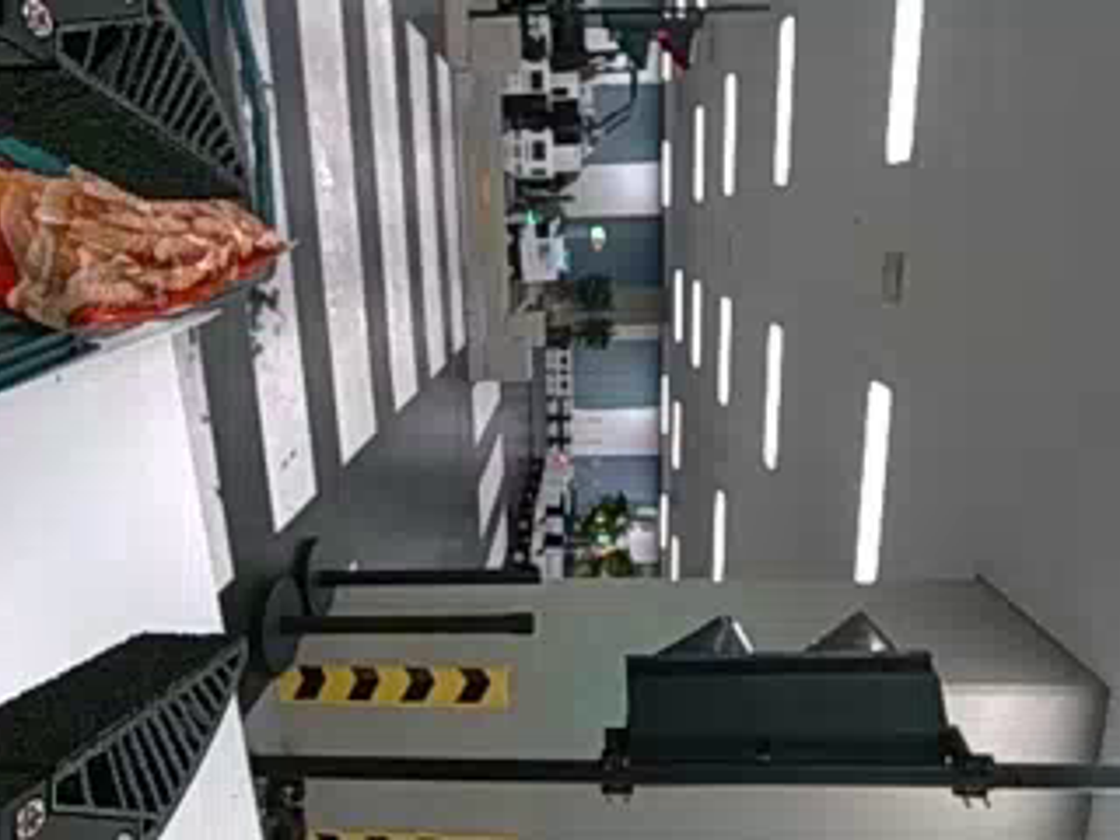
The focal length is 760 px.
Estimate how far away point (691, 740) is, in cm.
174.6
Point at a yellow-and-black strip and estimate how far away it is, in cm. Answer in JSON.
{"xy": [390, 687], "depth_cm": 253.9}
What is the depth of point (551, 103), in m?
9.129
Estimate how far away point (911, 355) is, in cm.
378.7
